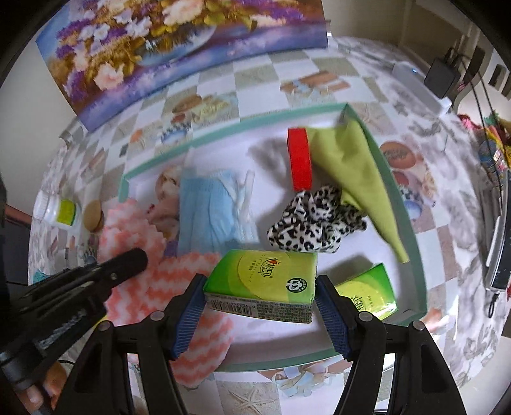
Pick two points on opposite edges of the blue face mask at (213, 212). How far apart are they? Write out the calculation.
Physical size ~ 6.1 cm
Edges: (180, 213), (249, 212)
Size in pixels = sqrt((249 - 180)**2 + (213 - 212)**2) = 69 px
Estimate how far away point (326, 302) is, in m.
0.09
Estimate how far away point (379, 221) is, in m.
0.11
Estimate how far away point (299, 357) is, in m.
0.14
